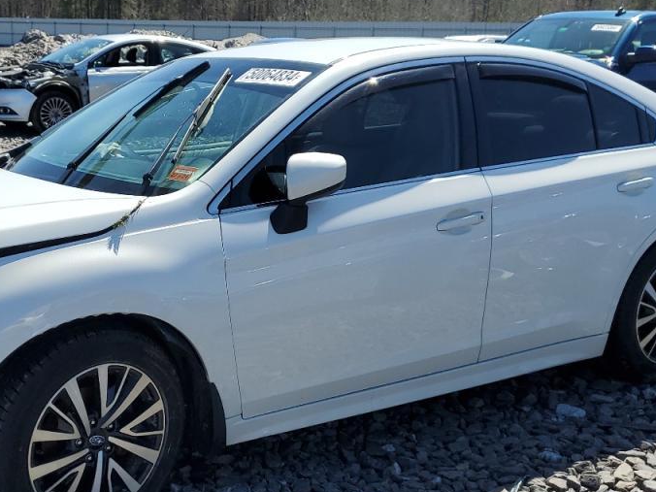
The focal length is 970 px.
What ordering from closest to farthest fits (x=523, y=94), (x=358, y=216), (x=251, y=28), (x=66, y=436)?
(x=66, y=436) → (x=358, y=216) → (x=523, y=94) → (x=251, y=28)

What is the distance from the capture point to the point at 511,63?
477 centimetres

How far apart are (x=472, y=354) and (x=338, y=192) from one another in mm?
1034

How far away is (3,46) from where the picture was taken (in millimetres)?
48490

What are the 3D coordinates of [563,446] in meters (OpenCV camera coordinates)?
(1.09, 0.94, 4.64)

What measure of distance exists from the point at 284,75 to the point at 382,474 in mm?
1803

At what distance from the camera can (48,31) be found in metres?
47.8

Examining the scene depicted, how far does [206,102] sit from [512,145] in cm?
146

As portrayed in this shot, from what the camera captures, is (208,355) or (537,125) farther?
(537,125)

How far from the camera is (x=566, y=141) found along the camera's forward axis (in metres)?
4.87

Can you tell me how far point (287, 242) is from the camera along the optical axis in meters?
3.84

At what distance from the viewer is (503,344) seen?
15.1ft

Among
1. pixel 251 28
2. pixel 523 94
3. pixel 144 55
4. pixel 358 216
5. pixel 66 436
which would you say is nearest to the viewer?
pixel 66 436

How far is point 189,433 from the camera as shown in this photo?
3.93m

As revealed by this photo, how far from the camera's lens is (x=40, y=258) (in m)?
3.42

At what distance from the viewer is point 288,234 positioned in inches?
152

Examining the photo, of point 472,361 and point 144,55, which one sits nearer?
point 472,361

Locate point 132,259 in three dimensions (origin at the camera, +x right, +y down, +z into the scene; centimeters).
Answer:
(-72, 5, 352)

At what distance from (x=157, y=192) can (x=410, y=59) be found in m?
1.37

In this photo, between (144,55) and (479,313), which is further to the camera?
(144,55)

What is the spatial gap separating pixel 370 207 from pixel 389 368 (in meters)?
0.70

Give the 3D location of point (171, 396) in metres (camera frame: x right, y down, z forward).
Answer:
(-0.59, 0.57, 3.64)

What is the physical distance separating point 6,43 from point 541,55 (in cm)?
4876
